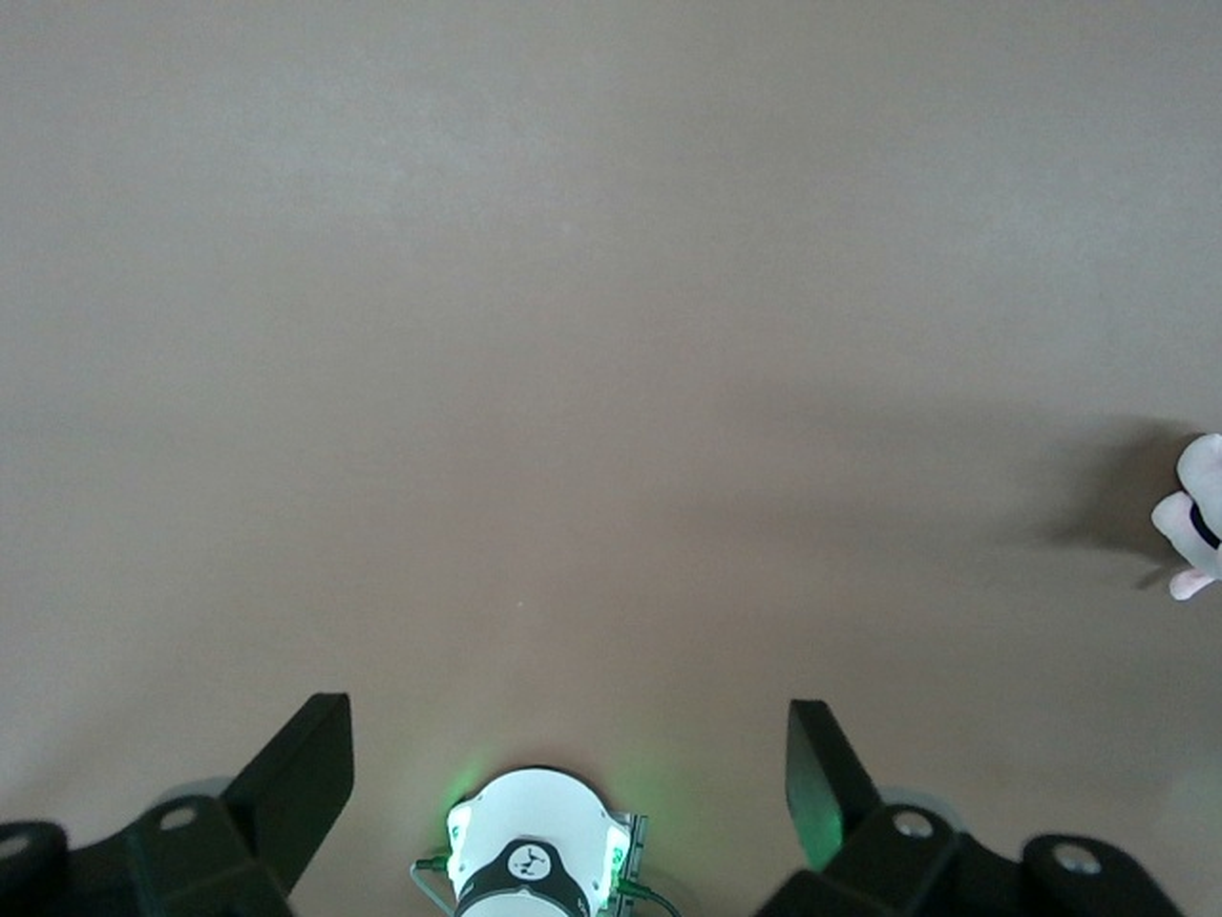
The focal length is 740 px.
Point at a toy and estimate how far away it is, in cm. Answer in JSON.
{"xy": [1186, 516], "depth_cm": 60.3}
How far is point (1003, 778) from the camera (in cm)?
70.1
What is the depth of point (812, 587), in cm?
66.1
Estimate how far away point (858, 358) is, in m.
0.607
